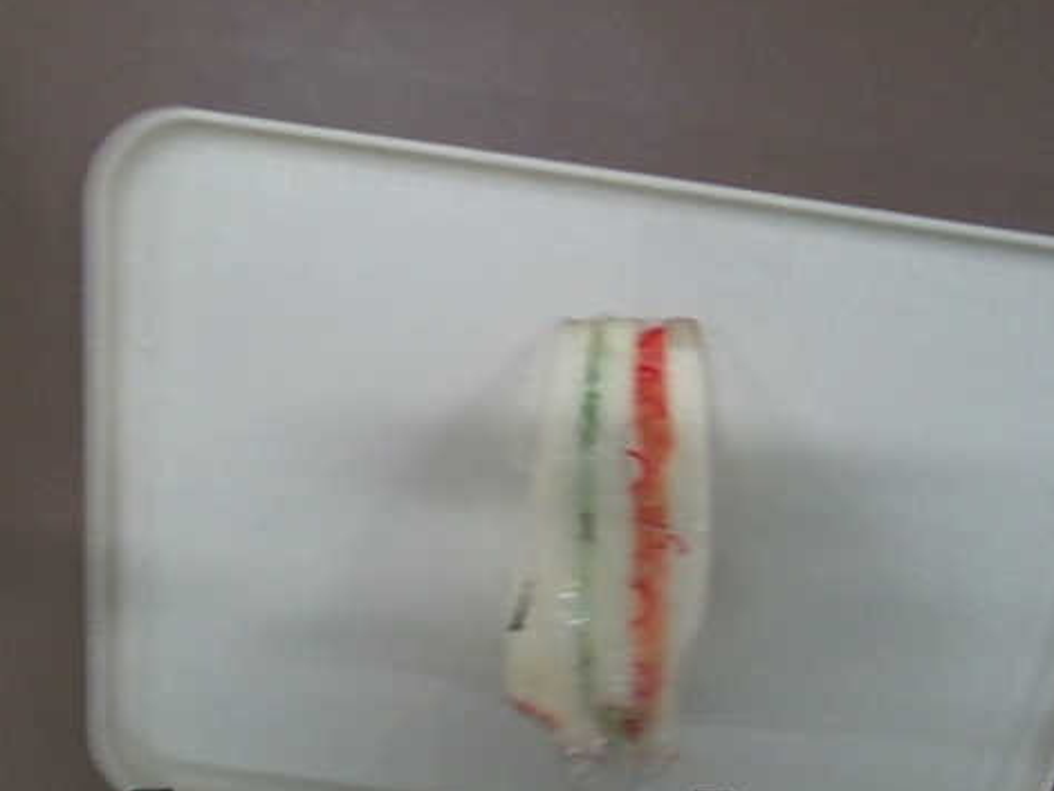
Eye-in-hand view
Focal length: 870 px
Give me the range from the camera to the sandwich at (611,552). Approximately 25.4 cm.
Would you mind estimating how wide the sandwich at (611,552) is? About 5.5 cm, judging by the image.
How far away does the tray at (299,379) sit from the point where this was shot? Depth: 31.1 cm.
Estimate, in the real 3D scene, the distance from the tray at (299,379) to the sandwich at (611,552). I'd say 13.3 cm.
